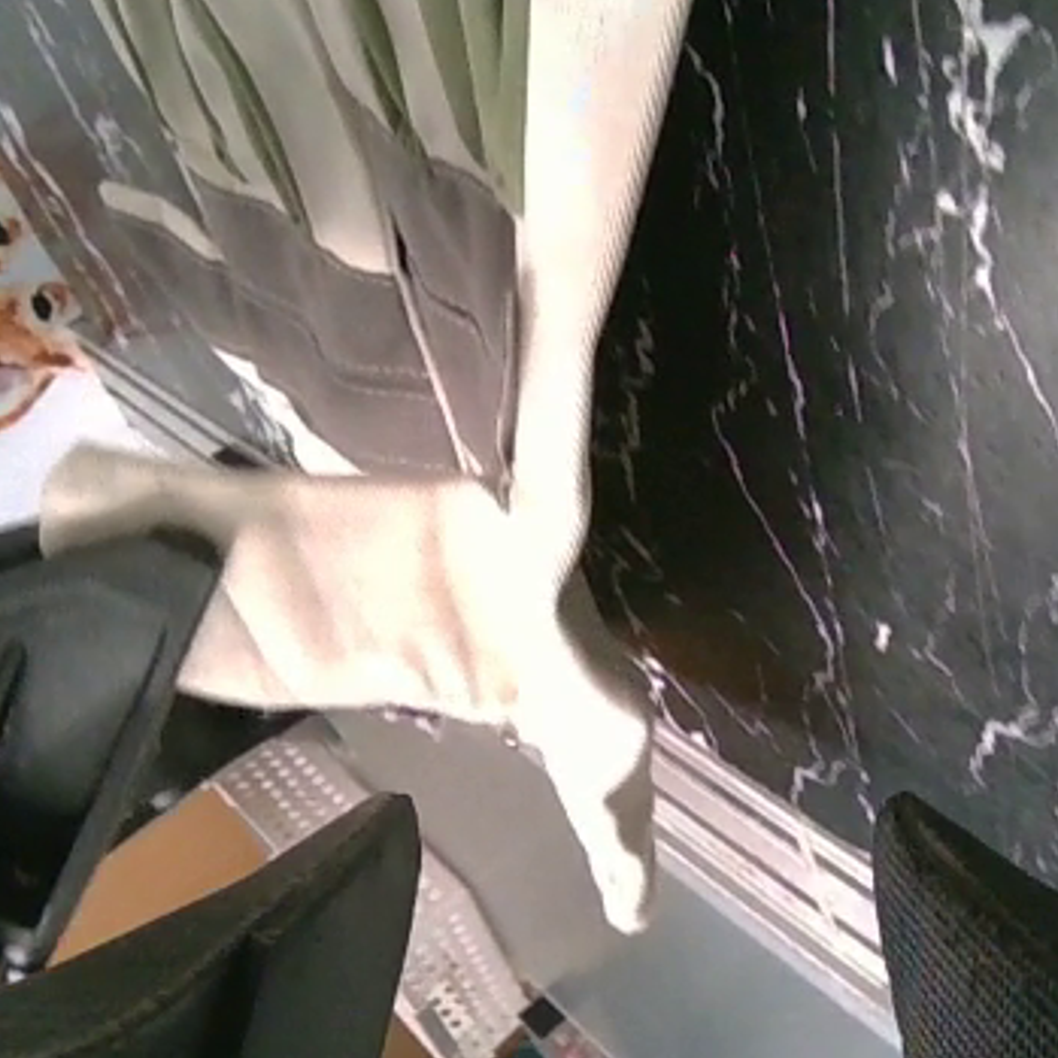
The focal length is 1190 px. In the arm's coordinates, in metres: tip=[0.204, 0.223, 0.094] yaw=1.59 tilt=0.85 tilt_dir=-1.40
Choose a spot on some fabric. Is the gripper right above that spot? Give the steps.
Fabric: at (453, 83)
Where the gripper would land: (1048, 495)
Offset right in the image ≈ -0.123 m
Offset up in the image ≈ 0.018 m
Image right, in the arm's axes = (cos(yaw), sin(yaw)) = (cos(1.59), sin(1.59)) = (-0.019, 1.000)
Image up, in the arm's axes = (-sin(yaw), cos(yaw)) = (-1.000, -0.019)
Move = offset right × image right + offset up × image up = -0.123 × (-0.019, 1.000) + 0.018 × (-1.000, -0.019) = (-0.016, -0.123) m
Goal = tip + move = (0.204, 0.223) + (-0.016, -0.123) = (0.188, 0.100) m
Distance to move = √((-0.016)² + (-0.123)²) = 0.124 m
Lined up (within 0.02 m)? 0.124 ≥ 0.02, so no
